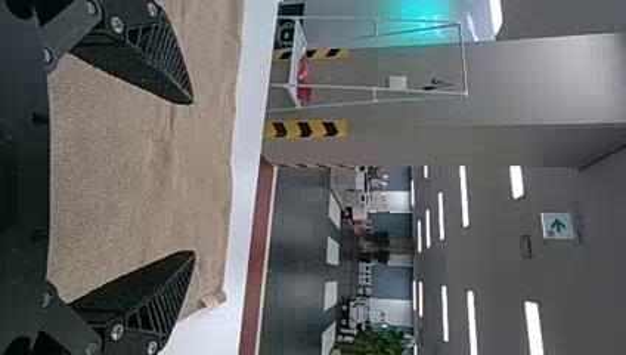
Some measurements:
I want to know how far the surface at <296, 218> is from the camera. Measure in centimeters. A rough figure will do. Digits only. 412
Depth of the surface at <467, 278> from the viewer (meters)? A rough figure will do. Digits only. 6.01
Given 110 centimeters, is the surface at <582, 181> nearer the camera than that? Nope
